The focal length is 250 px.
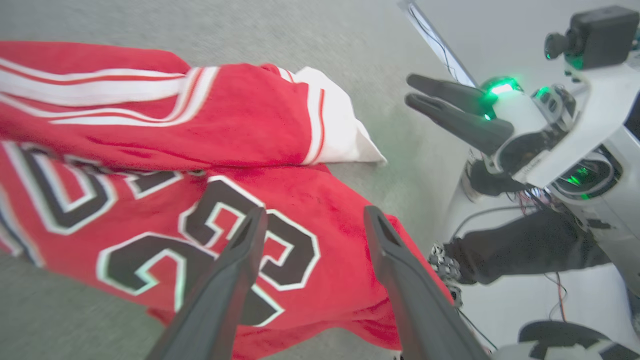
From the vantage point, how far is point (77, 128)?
12.8 cm

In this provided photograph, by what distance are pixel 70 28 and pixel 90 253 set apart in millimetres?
178

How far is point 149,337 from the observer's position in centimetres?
13.9

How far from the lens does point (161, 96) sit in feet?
0.514

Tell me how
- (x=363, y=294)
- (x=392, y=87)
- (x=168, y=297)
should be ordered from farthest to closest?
(x=392, y=87) → (x=363, y=294) → (x=168, y=297)

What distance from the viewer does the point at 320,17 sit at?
32.0 centimetres

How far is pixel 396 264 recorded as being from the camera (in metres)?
0.074

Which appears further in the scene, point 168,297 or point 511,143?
point 511,143

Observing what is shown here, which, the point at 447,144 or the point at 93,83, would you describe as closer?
the point at 93,83

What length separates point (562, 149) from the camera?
17.0 centimetres

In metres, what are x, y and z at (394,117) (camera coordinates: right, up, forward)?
(0.104, 0.077, 0.336)

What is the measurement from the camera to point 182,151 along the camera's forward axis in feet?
0.480

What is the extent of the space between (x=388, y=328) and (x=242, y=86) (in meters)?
0.218

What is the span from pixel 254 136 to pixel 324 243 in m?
0.087

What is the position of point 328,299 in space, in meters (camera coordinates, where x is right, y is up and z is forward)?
(0.007, -0.083, 0.162)

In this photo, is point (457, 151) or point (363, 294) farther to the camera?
point (457, 151)

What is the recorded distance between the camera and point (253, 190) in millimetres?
160

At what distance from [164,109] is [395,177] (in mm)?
249

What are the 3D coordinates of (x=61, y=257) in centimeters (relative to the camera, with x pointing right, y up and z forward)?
(-11.1, -3.6, 10.1)

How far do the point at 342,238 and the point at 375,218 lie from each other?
0.275 ft

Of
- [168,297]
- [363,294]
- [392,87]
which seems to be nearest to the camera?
[168,297]

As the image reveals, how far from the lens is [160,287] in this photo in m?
0.114

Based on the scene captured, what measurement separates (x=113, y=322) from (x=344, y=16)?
16.20 inches
